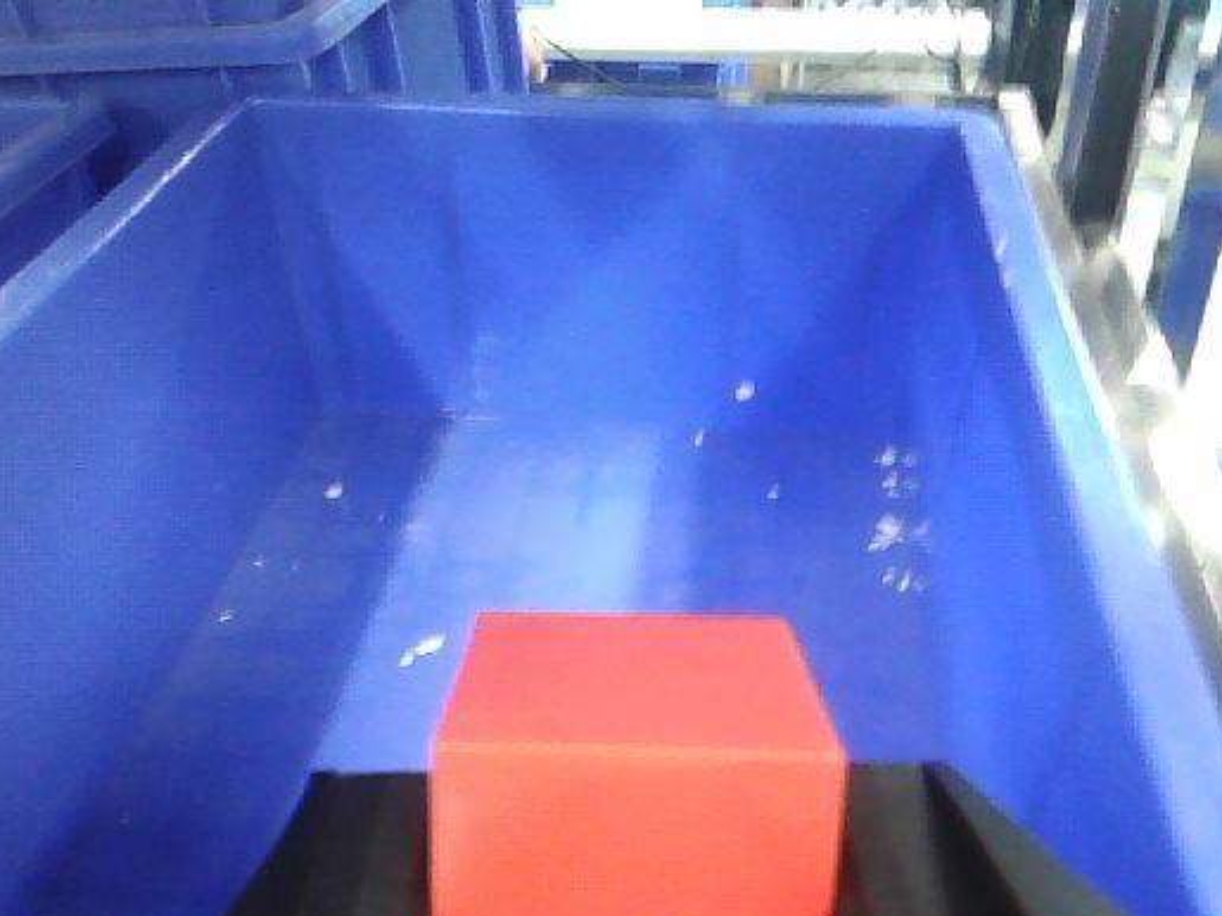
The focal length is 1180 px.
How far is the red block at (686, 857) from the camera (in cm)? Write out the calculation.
Physical size ~ 3.6 cm
Edge pixels: (431, 853), (839, 860)
Size in pixels = sqrt((839 - 431)**2 + (860 - 853)**2) = 408 px
Distance from the camera = focal length * physical size / size in pixels = 1180 * 3.6 / 408 = 10.4 cm
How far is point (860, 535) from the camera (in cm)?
54.9
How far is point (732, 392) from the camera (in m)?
0.601
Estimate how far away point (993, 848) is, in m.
0.094
